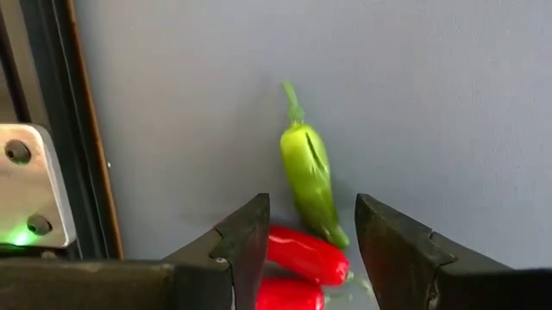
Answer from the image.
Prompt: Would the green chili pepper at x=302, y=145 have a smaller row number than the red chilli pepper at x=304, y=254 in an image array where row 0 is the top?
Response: Yes.

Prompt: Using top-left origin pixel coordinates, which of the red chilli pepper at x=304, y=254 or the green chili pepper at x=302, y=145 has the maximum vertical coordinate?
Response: The red chilli pepper.

